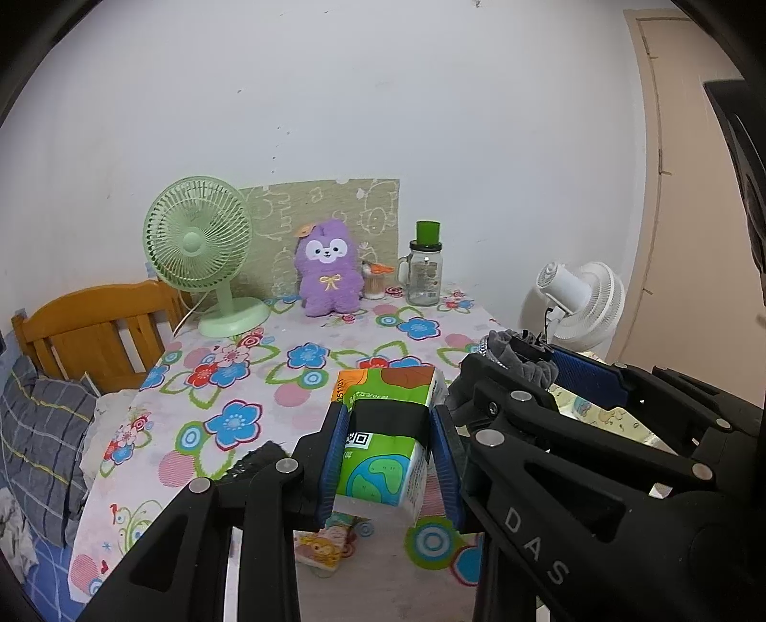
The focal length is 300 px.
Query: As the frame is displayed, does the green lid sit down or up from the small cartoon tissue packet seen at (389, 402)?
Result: Up
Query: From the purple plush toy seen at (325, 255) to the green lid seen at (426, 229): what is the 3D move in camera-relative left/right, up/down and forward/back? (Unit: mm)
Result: 215 millimetres right; 53 millimetres up; 14 millimetres back
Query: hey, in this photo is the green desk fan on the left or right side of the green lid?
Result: Left
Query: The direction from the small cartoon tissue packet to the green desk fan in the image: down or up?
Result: Up
